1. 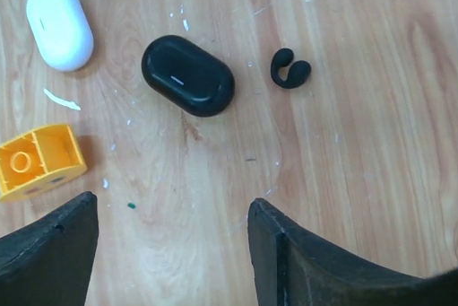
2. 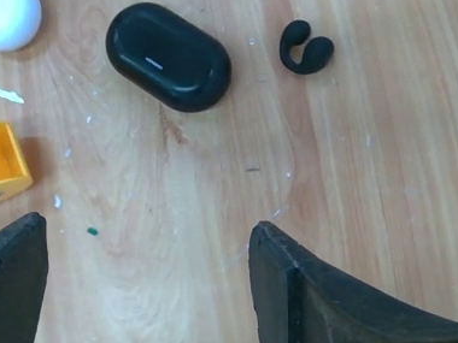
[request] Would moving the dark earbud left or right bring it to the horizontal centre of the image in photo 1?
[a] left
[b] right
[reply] [a]
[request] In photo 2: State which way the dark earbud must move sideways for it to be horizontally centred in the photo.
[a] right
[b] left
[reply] [b]
